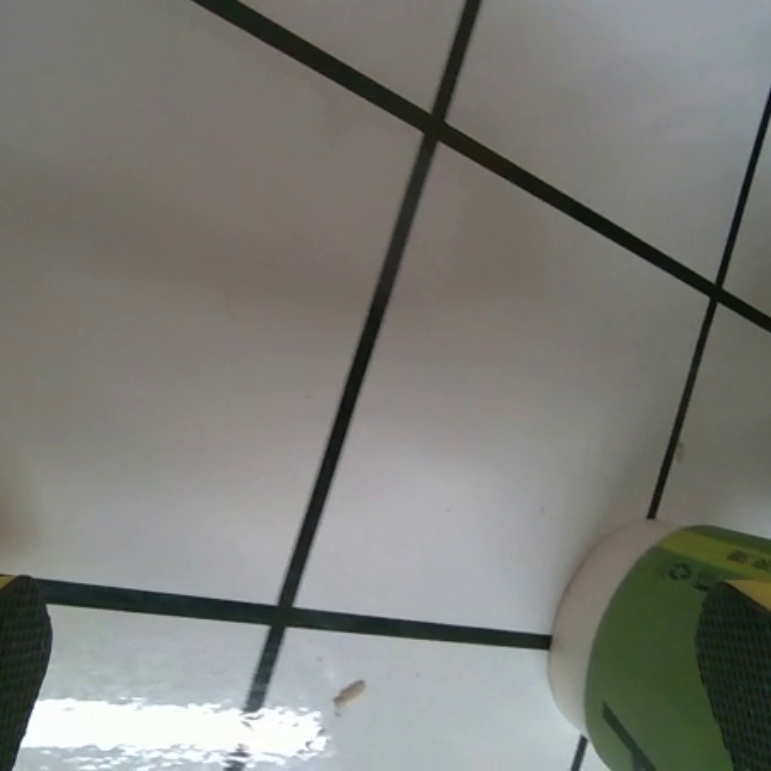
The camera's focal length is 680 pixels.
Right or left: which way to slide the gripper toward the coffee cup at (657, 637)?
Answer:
right
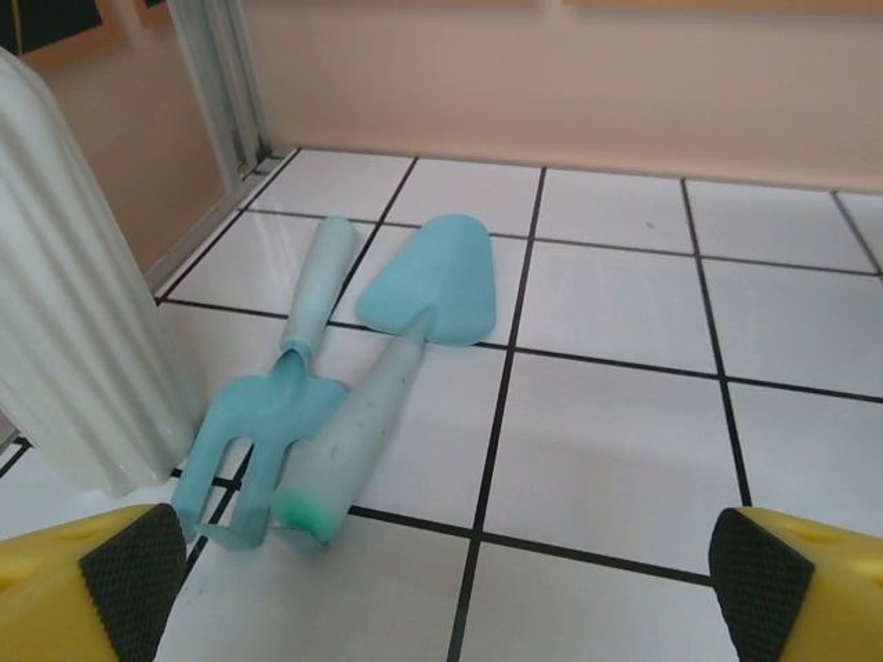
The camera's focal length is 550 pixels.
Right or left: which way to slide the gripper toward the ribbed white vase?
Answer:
left
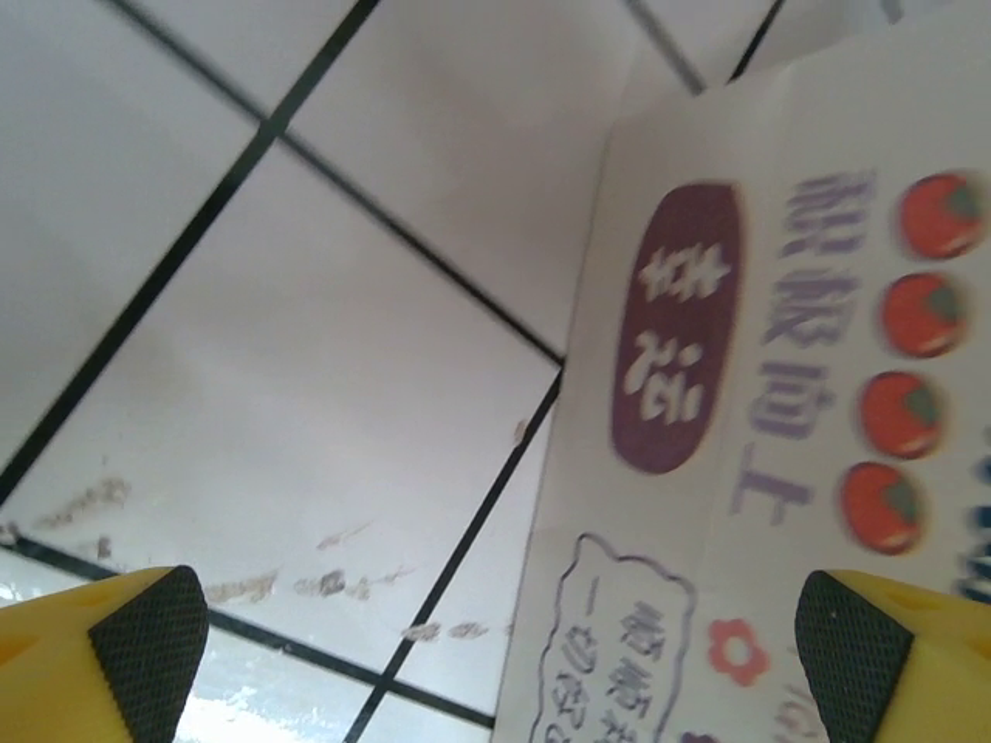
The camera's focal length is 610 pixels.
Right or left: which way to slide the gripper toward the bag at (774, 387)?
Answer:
right
